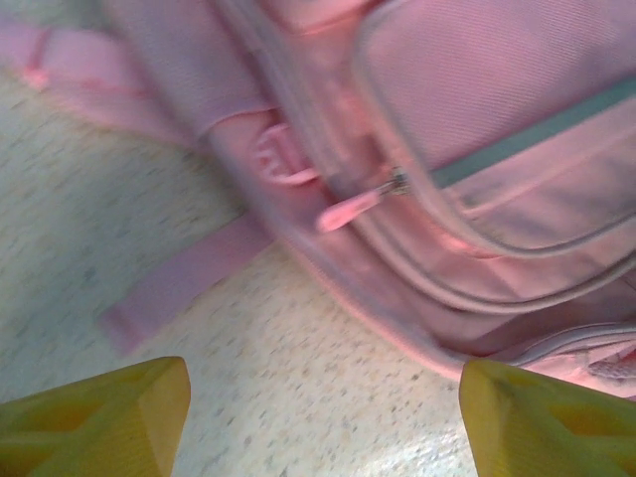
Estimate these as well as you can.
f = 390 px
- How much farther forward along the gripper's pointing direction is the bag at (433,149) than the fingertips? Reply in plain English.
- 4.4 inches in the pointing direction.
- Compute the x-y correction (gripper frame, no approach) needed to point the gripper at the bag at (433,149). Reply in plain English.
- It's 2.0 inches right and 1.1 inches up.
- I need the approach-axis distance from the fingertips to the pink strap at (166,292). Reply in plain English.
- 4.3 inches ahead.
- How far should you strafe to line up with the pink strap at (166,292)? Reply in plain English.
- I'd say 3.4 inches left.
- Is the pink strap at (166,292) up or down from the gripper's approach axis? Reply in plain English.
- Go down.
